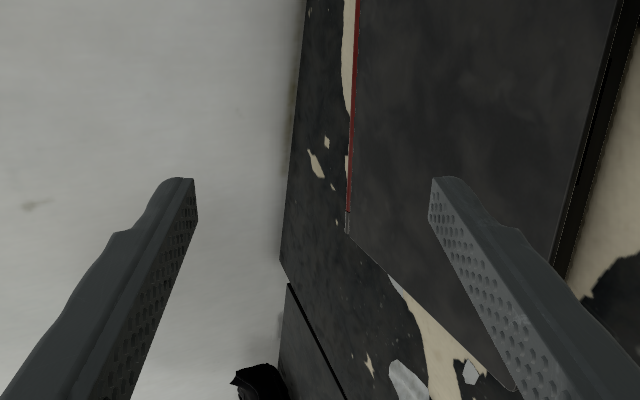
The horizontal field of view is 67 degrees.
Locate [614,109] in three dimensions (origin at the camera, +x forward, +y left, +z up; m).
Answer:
(0.262, -0.160, 0.049)

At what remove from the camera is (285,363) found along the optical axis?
0.955 meters

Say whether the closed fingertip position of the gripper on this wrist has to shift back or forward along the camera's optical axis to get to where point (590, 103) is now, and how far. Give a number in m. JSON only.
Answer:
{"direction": "forward", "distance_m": 0.078}

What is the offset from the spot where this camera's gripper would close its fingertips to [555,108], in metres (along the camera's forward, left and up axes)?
(0.097, -0.131, 0.050)

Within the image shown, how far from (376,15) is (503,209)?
20.2 cm

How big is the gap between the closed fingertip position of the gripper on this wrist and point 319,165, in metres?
0.474

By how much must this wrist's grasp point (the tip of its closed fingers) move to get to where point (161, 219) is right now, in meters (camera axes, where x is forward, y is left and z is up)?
(-0.034, 0.042, -0.006)

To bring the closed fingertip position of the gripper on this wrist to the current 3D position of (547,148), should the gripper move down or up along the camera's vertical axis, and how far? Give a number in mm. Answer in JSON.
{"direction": "up", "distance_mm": 29}

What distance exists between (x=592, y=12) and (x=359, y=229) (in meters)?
0.309

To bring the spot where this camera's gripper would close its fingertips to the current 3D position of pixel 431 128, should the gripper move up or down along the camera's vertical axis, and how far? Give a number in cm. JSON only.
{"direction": "up", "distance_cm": 5.4}

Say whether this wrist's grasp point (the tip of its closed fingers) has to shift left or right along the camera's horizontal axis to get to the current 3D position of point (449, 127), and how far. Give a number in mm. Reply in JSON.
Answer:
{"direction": "right", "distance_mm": 95}

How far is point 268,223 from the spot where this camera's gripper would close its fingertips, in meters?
0.654

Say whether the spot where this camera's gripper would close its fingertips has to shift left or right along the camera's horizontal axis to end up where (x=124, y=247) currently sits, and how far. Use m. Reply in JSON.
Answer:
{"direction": "left", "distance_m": 0.047}

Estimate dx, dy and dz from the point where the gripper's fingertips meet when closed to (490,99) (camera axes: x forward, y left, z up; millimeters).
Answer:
(139, -111, 64)

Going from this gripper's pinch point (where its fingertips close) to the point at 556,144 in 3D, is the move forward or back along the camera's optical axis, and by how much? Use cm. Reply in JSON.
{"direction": "forward", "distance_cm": 10.0}

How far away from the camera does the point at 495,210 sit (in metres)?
0.320

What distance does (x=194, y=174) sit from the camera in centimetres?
69.1

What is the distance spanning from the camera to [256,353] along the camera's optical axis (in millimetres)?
1053

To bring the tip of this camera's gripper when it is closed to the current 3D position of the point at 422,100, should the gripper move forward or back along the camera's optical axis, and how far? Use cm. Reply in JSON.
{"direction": "forward", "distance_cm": 20.3}

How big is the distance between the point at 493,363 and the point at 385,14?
284mm
